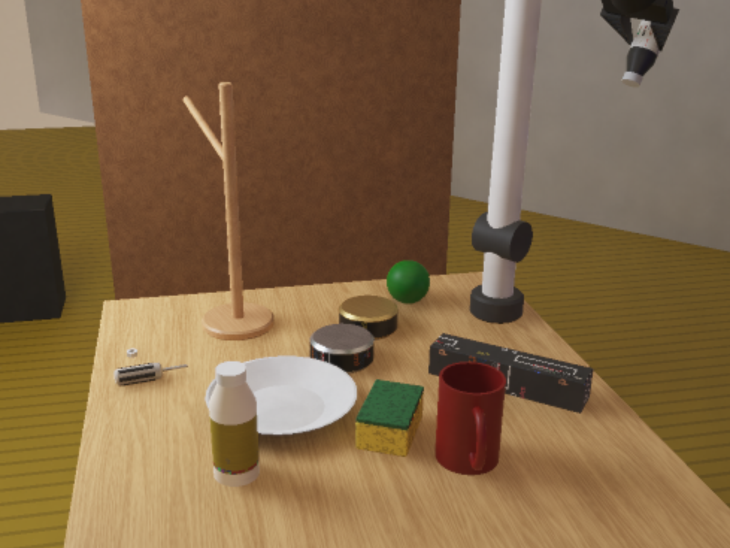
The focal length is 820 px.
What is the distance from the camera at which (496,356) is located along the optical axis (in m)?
1.022

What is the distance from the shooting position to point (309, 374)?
3.374ft

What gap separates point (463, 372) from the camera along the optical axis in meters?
0.890

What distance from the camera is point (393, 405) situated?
0.912 m

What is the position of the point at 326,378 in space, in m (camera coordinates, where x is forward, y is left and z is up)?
(1.016, 0.049, -0.130)

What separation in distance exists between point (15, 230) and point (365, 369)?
1784mm

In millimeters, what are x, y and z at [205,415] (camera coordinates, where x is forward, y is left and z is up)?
(960, 189, -168)

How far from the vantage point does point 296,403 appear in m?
0.981

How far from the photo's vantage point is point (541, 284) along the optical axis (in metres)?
2.925

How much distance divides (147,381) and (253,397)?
26.1 centimetres

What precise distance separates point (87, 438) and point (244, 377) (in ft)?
0.769

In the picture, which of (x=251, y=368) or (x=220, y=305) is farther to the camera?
(x=220, y=305)

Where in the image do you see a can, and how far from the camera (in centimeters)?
[344, 347], 105.1 centimeters

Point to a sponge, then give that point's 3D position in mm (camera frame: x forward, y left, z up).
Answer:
[390, 417], at (889, -27, -156)

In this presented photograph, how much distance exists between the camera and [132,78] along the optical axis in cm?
141.4

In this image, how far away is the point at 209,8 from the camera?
1.400 m

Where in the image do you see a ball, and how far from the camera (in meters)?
(408, 281), 1.223 meters

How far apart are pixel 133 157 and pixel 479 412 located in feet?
2.975

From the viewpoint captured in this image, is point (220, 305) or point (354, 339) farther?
point (220, 305)
